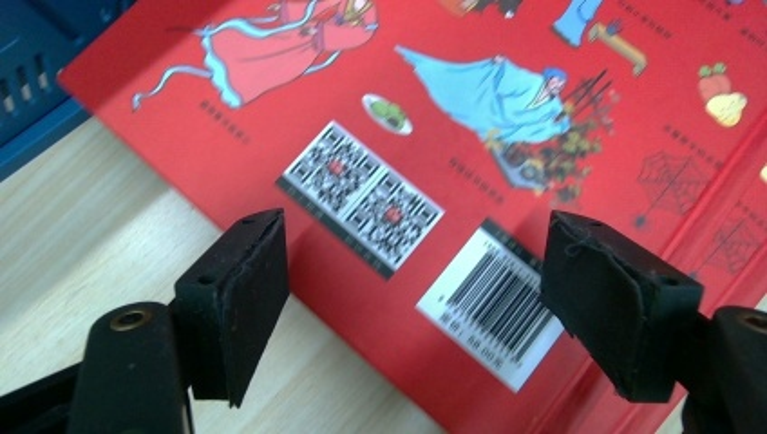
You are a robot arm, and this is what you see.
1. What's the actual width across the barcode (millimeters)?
About 34 millimetres.
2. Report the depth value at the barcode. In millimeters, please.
About 103 millimetres.
